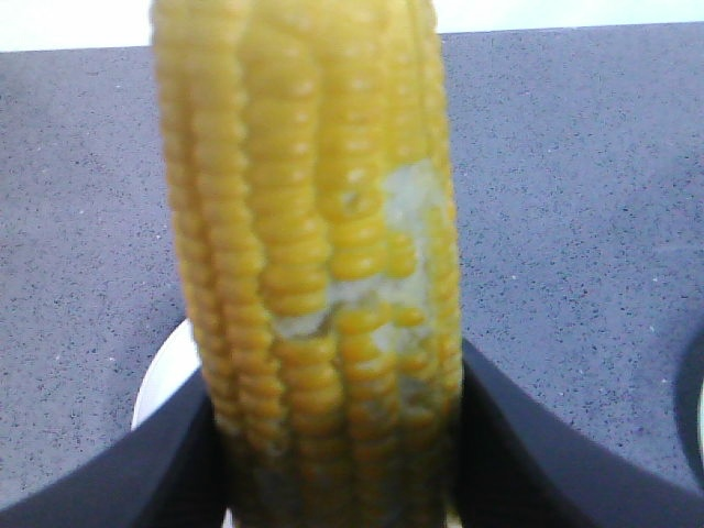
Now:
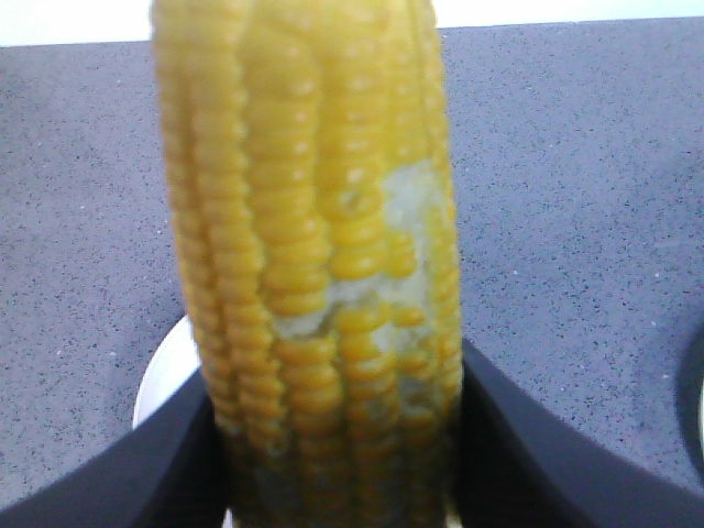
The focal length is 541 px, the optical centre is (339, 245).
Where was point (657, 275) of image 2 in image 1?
[655, 280]
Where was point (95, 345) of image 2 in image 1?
[94, 351]
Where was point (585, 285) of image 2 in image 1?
[584, 290]
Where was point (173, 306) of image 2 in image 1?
[172, 311]
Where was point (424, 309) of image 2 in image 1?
moved
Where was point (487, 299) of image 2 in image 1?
[486, 304]
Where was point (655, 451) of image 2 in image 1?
[654, 456]
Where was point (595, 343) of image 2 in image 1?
[594, 348]
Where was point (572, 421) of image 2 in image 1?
[571, 426]
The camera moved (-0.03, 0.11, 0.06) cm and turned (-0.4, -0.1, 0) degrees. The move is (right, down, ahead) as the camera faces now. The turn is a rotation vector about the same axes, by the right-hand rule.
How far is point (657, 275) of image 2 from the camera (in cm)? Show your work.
In image 1: (655, 280)
Lens distortion: small
With the camera's turn undone = (655, 280) rotated by (0.4, 0.1, 0) degrees = (656, 276)
Parallax in x = 656 - 657 = -1 px, too small to triangulate
Depth by eye ~ 43.3 cm
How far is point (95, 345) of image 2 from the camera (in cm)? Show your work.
In image 1: (94, 351)
Lens distortion: small
With the camera's turn undone = (94, 351) rotated by (0.4, 0.1, 0) degrees = (95, 347)
Parallax in y = 347 - 345 = 2 px, too small to triangulate
Depth by eye ~ 41.2 cm
